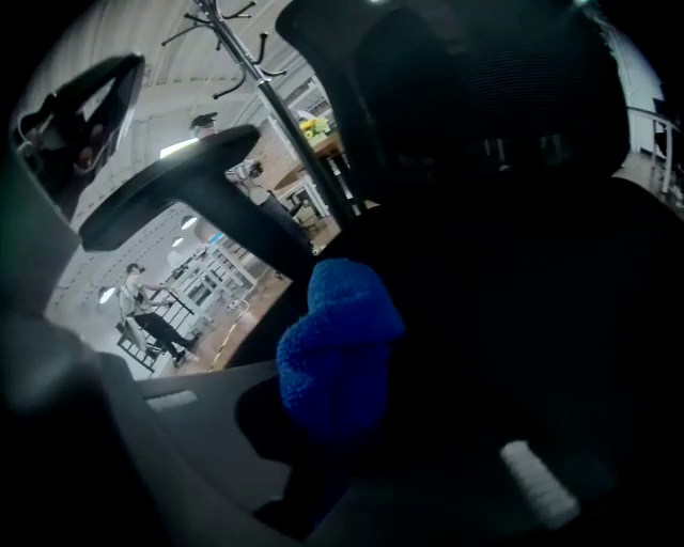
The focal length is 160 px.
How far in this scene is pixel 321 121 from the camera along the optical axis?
21.21 inches

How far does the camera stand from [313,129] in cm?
55.2

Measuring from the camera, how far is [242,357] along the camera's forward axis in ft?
0.474

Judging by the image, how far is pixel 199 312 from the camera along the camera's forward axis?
1.853 meters

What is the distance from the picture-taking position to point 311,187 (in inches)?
95.18

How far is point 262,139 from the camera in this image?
239.4 centimetres

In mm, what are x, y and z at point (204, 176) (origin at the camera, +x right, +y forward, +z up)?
(-165, 140, 112)

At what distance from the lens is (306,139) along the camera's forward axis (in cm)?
35.7

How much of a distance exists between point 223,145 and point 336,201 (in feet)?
1.150

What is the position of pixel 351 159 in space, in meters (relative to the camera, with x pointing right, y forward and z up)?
(0.013, 0.245, 0.191)

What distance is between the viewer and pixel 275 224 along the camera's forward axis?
0.685 feet

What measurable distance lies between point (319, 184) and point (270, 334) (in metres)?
0.417
